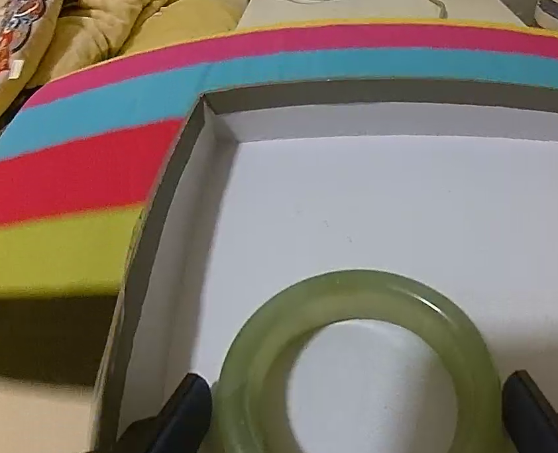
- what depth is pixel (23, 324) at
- about 6.1 inches
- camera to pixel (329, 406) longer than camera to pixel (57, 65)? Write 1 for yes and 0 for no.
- 0
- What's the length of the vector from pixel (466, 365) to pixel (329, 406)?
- about 1.6 inches
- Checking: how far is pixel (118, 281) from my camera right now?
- about 6.3 inches
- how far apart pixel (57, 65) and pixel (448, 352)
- about 28.7 inches
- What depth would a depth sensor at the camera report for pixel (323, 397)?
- about 4.4 inches
